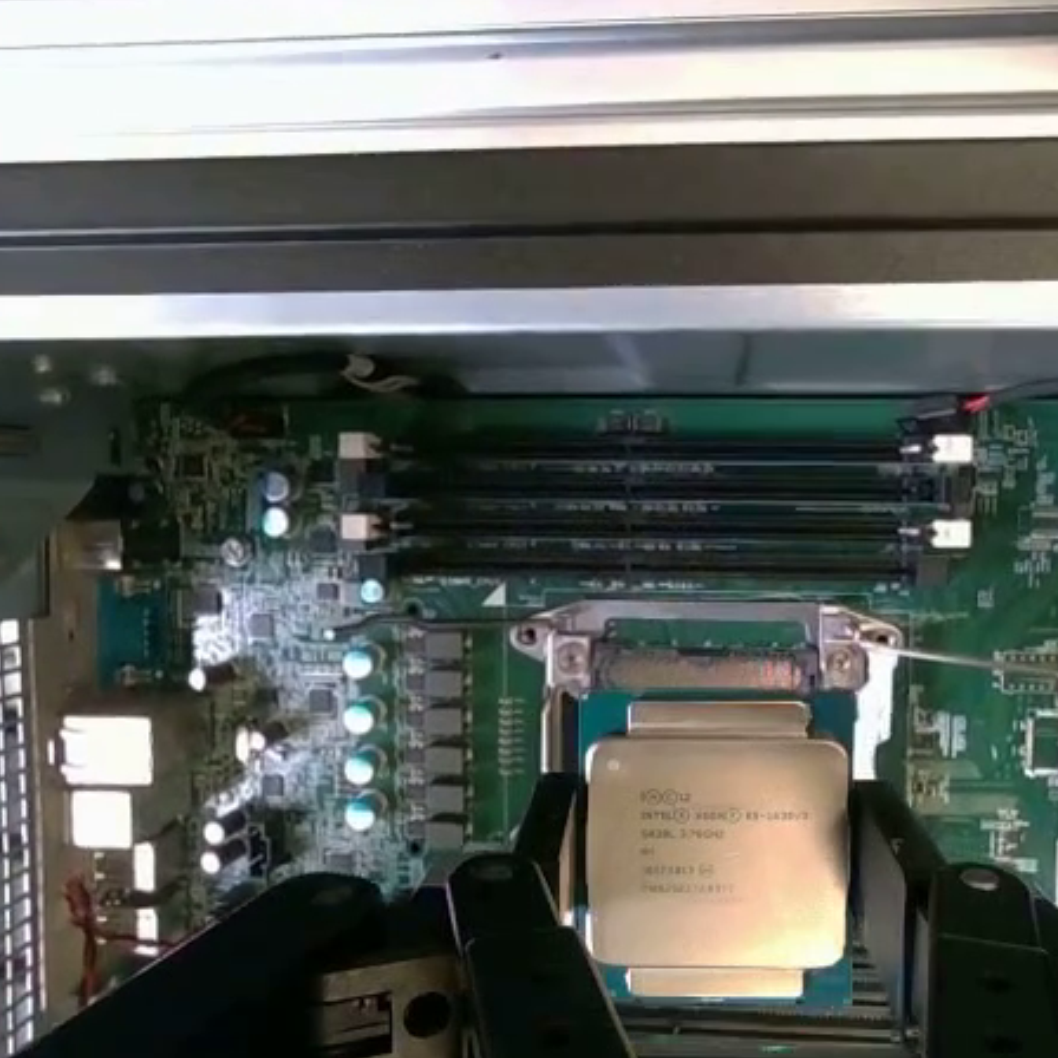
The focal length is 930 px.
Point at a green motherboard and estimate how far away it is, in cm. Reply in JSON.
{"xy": [338, 556], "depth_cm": 25.3}
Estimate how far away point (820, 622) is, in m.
0.242
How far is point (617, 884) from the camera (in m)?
0.135
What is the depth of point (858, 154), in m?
0.090
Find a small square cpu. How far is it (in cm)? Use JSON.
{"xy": [716, 804], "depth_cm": 13.5}
